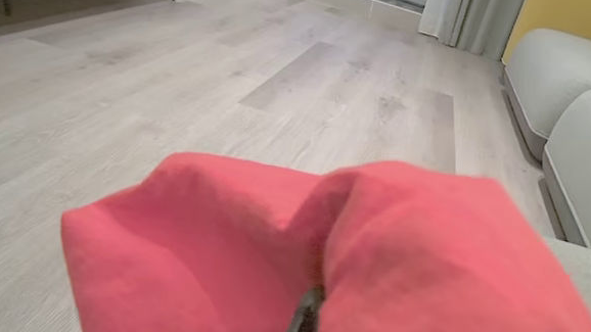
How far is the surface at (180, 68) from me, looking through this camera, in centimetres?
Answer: 185.9 centimetres
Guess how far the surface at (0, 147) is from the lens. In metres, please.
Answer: 1.143 metres
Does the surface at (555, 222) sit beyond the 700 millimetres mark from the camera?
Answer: yes
